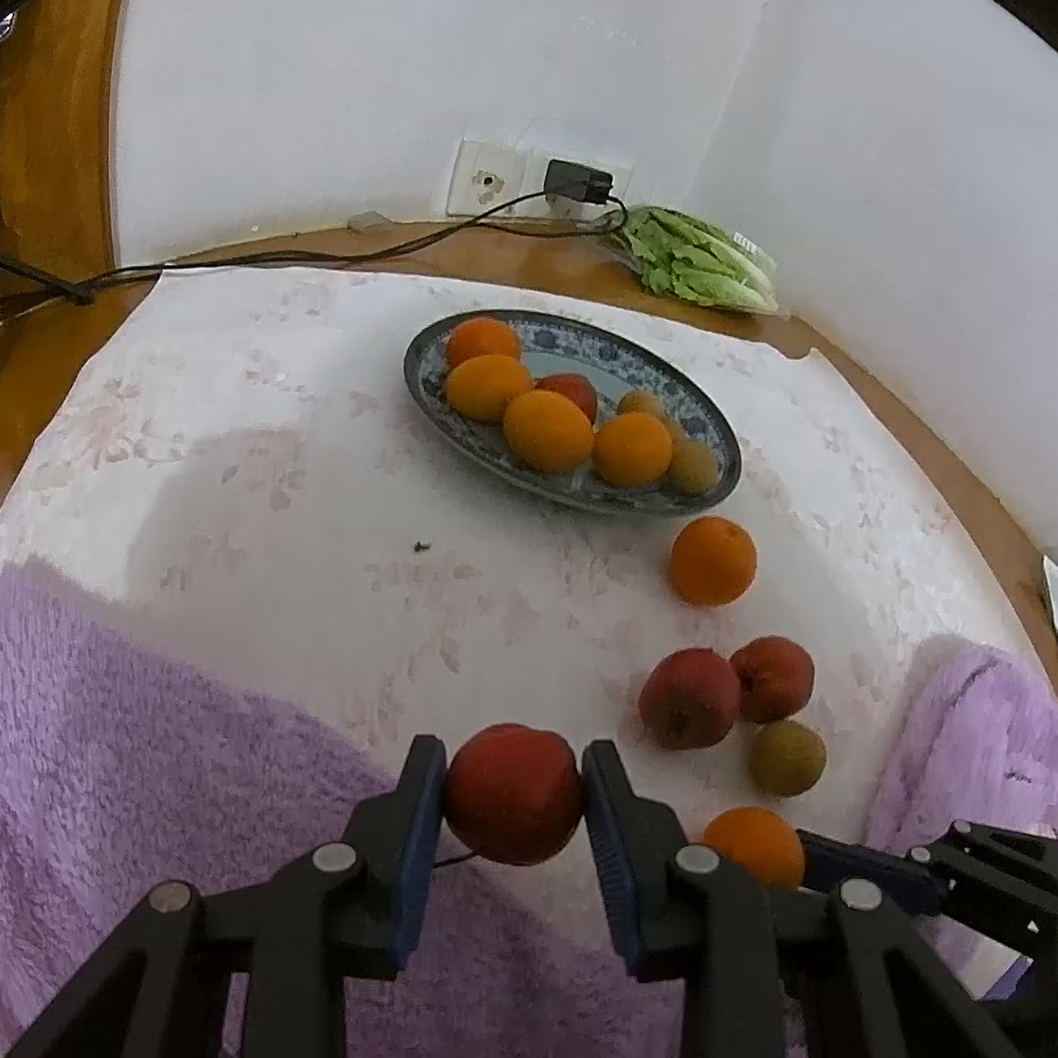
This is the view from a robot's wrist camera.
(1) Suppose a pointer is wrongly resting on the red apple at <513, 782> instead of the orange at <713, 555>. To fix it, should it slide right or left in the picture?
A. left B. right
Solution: B
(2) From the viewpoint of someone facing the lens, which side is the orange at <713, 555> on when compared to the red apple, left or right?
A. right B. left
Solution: B
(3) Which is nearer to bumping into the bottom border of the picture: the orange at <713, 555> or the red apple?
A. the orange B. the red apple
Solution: B
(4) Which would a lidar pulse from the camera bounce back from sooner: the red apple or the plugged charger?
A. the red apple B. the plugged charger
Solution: A
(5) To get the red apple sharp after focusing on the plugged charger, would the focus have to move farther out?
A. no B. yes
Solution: A
